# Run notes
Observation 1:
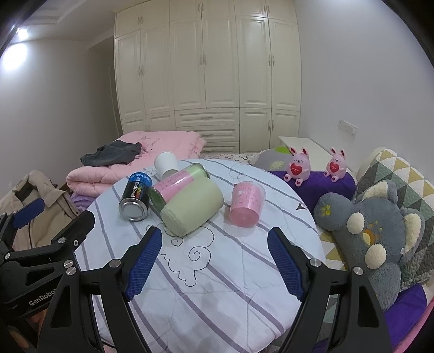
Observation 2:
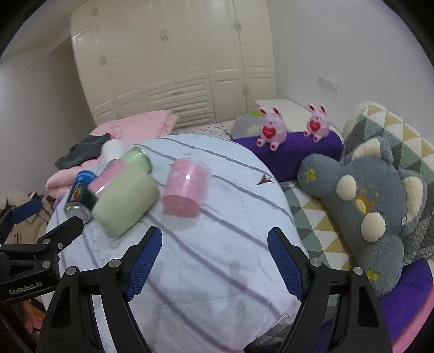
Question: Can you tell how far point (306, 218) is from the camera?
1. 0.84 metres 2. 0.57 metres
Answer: 2

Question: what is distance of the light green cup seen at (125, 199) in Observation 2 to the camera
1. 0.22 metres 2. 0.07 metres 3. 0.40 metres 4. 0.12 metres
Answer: 1

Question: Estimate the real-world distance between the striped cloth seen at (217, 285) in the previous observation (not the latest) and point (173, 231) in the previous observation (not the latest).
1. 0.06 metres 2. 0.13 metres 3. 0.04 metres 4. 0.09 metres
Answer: 2

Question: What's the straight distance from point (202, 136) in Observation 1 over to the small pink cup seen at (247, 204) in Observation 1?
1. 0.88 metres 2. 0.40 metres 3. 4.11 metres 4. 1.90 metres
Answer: 4

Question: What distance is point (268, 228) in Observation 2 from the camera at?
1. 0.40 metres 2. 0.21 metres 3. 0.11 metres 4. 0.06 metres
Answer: 2

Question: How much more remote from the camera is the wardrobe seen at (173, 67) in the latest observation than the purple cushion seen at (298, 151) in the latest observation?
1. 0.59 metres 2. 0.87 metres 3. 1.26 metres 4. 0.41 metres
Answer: 2

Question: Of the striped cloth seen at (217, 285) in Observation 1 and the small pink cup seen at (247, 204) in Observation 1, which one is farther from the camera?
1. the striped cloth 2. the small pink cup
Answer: 2

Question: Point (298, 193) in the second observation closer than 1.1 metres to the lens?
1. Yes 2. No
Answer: 1

